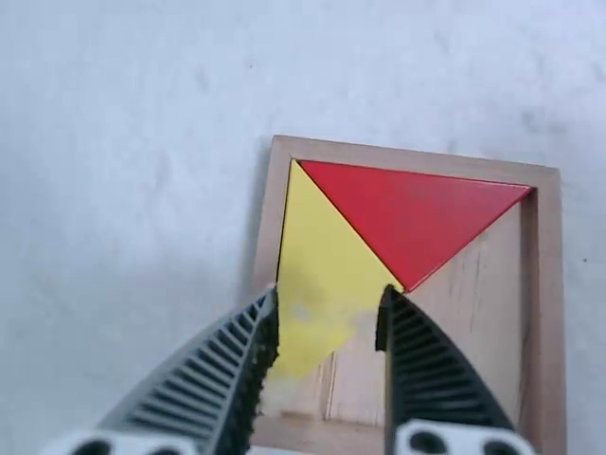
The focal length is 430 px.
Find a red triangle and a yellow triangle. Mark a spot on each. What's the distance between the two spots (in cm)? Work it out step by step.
Red triangle: at (407, 213), depth ≈ 17.5 cm
Yellow triangle: at (322, 250), depth ≈ 17.1 cm
Difference across the image ≈ 3.8 cm
Depth difference = 17.5 - 17.1 = 0.4 cm
Total distance = √(difference across the image² + depth difference²) = √(3.8² + 0.4²) = 3.8 cm
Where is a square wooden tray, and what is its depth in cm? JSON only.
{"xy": [544, 285], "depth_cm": 17.2}
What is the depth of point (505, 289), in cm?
17.4
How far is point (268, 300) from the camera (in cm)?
11.9
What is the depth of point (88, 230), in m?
0.177
